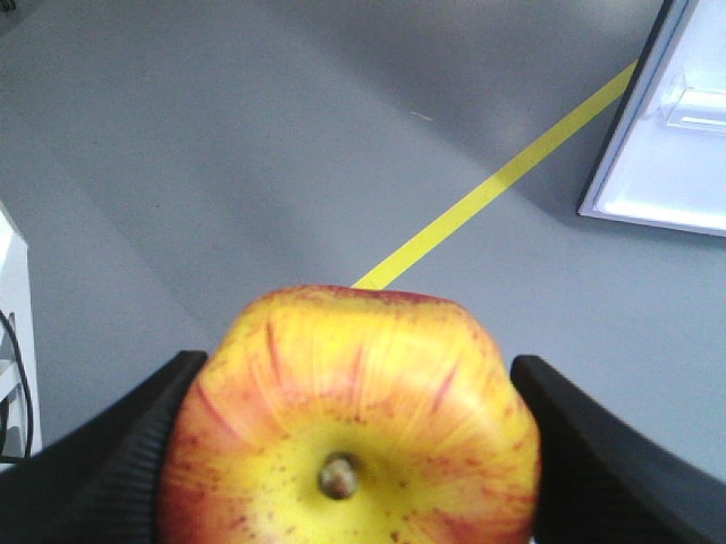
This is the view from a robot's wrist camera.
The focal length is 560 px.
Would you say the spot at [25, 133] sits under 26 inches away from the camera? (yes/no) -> No
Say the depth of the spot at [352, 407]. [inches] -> 3.7 inches
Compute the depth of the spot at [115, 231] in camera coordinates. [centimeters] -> 139.1 centimeters
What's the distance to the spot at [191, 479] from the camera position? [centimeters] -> 9.1 centimeters
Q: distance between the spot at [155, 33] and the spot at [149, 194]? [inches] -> 27.6 inches
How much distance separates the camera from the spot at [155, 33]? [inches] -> 72.9 inches
